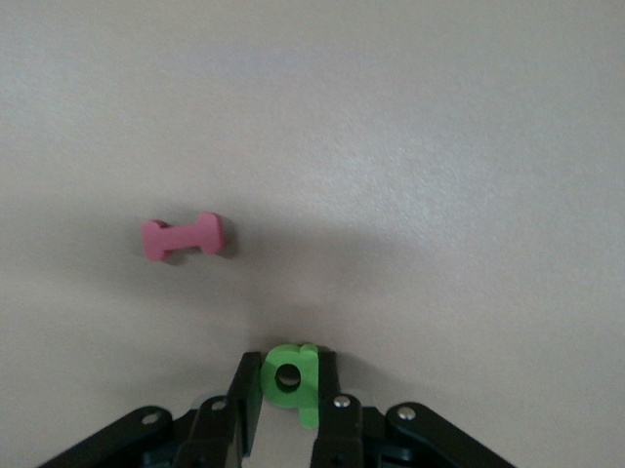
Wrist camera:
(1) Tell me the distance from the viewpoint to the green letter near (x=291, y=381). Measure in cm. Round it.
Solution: 15 cm.
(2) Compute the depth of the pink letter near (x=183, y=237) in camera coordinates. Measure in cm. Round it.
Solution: 15 cm.
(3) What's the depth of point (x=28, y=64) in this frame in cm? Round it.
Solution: 15 cm.
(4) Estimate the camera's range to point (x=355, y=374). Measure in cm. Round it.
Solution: 16 cm.
